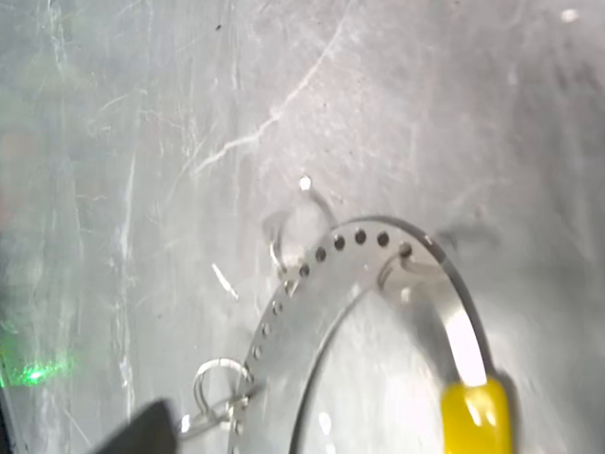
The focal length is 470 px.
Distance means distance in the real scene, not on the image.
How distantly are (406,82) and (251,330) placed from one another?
0.099 m

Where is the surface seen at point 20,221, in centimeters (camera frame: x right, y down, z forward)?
(-16.6, -0.7, 32.6)

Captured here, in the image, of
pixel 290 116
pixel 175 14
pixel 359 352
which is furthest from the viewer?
pixel 175 14

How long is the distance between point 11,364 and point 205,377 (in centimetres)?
17.9

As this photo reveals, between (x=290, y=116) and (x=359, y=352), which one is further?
(x=290, y=116)

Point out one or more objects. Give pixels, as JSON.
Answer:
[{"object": "keyring", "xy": [273, 334]}]

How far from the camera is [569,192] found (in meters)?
0.103

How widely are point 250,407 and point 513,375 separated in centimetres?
9.7

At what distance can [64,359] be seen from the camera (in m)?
0.277

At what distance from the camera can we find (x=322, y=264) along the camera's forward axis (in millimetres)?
157

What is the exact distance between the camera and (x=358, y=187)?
14.7 cm

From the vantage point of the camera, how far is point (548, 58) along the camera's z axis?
0.345ft

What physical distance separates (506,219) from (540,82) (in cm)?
3.4

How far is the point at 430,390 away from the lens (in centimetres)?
13.0

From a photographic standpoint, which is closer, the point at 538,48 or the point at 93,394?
the point at 538,48

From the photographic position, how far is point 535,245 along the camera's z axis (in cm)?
10.9

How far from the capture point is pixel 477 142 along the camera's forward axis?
0.390ft

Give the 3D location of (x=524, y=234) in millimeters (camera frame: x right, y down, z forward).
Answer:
(56, 2, 111)
